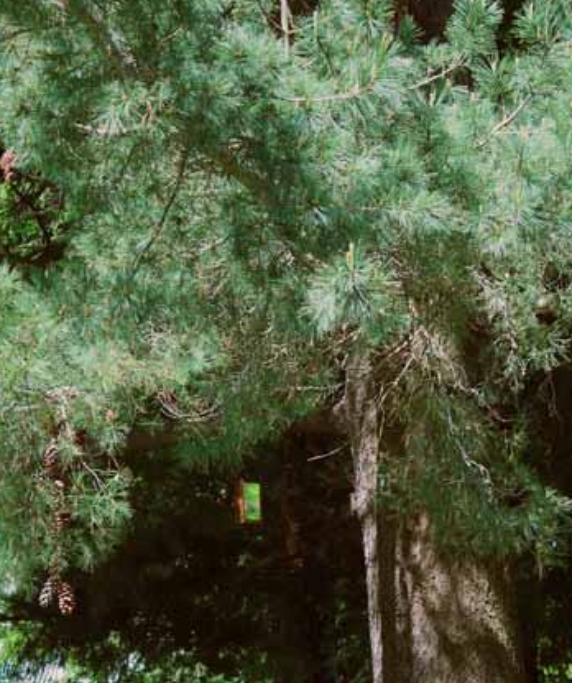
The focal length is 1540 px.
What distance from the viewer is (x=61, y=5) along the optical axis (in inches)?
222

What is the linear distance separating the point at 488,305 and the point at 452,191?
69 cm

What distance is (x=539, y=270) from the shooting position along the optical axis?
6.24 m

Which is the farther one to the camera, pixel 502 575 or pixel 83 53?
pixel 502 575

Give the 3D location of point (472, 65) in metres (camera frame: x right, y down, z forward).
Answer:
(0.77, -1.14, 6.48)

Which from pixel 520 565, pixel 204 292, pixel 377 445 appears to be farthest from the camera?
pixel 520 565

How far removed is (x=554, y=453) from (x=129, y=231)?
5300 mm

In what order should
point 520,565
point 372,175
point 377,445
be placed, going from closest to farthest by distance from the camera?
point 372,175, point 377,445, point 520,565

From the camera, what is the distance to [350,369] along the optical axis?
749 cm

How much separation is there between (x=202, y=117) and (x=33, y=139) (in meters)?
1.02

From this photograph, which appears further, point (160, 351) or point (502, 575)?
point (502, 575)

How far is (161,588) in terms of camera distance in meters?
11.6

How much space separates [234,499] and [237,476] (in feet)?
2.13

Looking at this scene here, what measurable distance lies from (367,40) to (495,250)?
0.91 metres

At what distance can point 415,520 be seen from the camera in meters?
8.93

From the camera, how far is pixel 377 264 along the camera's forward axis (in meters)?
5.77

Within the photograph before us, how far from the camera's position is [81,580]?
441 inches

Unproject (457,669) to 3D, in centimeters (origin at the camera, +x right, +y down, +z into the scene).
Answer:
(98, 186, 869)

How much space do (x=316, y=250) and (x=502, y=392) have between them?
337 cm

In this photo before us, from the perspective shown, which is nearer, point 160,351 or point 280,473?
point 160,351

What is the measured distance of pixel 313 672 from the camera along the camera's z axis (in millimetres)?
12330

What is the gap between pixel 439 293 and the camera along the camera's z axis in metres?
6.45

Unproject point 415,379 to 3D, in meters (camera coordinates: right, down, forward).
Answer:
(0.59, 0.17, 7.11)
